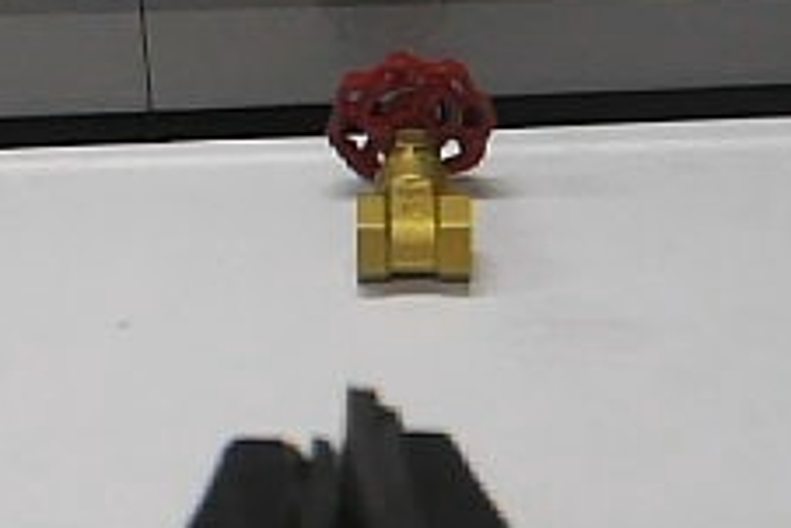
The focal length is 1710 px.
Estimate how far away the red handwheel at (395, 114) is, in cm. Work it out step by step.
Real span: about 4.9 cm
Opposite edges: (333, 117), (490, 110)
Span in the image = sqrt((490 - 333)^2 + (117 - 110)^2) = 157 px
Depth = focal length * real span / span in the image = 1710 * 4.9 / 157 = 53.4 cm
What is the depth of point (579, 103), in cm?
58.6
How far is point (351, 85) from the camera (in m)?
0.527
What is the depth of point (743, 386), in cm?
44.5
